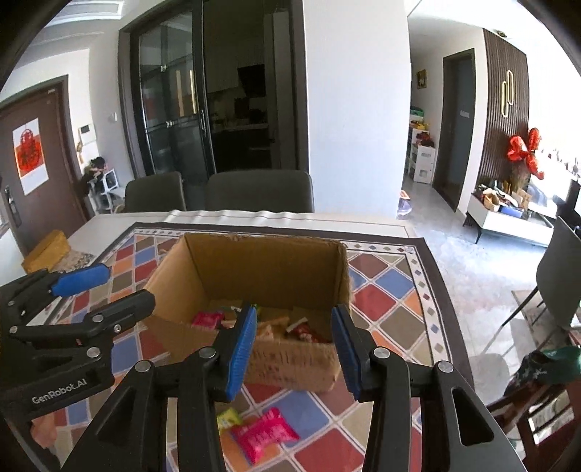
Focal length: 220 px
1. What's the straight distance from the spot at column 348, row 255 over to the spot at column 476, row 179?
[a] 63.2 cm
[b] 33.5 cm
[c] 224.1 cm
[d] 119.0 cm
c
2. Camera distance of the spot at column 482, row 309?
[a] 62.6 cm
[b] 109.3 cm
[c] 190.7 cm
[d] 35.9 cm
b
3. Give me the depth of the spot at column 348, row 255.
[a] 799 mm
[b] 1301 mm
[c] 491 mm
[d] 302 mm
c
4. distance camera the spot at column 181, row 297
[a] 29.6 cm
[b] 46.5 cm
a
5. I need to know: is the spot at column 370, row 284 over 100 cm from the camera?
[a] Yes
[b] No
b
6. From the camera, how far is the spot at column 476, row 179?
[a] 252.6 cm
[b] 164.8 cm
b
